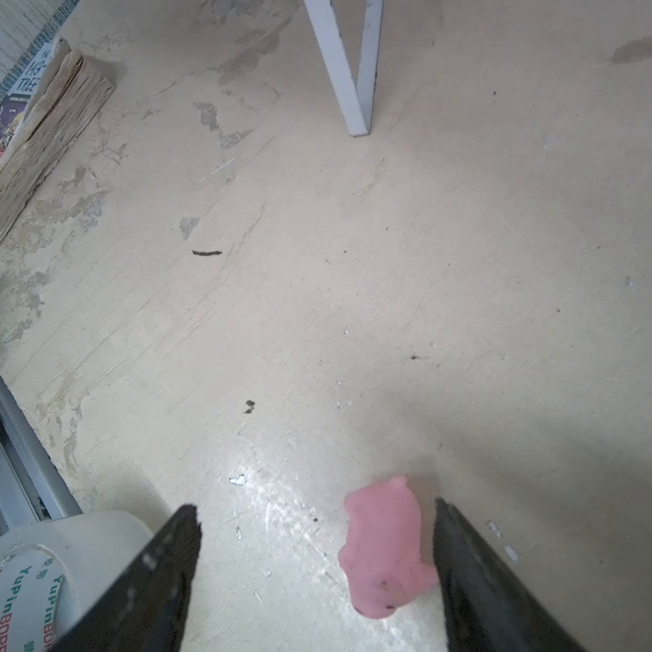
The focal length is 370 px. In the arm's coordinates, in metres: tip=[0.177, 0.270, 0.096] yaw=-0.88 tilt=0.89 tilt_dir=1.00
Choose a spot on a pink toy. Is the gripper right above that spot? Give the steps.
Pink toy: pixel (385, 547)
Going straight down, the gripper lands at: (365, 508)
Gap right in the picture ≈ 0.008 m
Gap up in the picture ≈ -0.013 m
Picture right, in the arm's axes = (cos(yaw), sin(yaw)) = (cos(-0.88), sin(-0.88)) = (0.637, -0.771)
Picture up, in the arm's axes = (-sin(yaw), cos(yaw)) = (0.771, 0.637)
Move = gap right * picture right + gap up * picture up = 0.008 * (0.637, -0.771) + (-0.013) * (0.771, 0.637) = (-0.005, -0.014) m
New position = tip + move = (0.177, 0.270) + (-0.005, -0.014) = (0.172, 0.256) m
Distance to move = sqrt((-0.005)^2 + (-0.014)^2) = 0.015 m
Lined up (within 0.02 m)? 0.015 < 0.02, so yes
